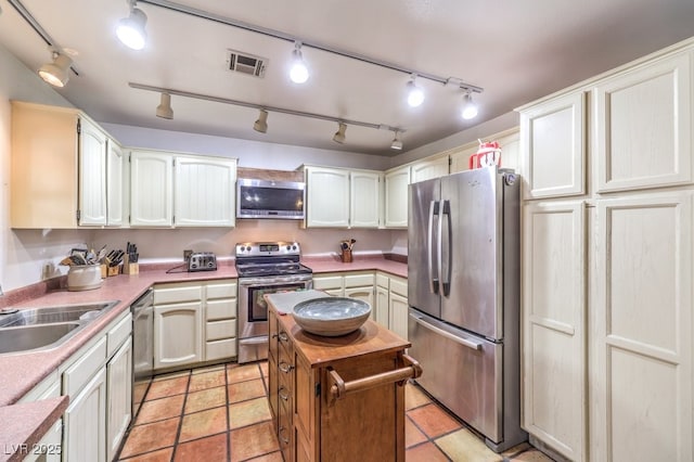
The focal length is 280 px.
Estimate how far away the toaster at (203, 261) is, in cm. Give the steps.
Edge pixels: (187, 262), (216, 261)
Real size ≈ 33.1 cm
Size in the image = √((216 − 187)² + (262 − 261)²) = 29 px
Depth = focal length × real size ÷ size in the image = 280 × 33.1 ÷ 29 = 319.6 cm
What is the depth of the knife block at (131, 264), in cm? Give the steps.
Edge pixels: (132, 253), (132, 275)
Real size ≈ 22.3 cm
Size in the image = 275 − 253 = 22 px
Depth = focal length × real size ÷ size in the image = 280 × 22.3 ÷ 22 = 283.8 cm
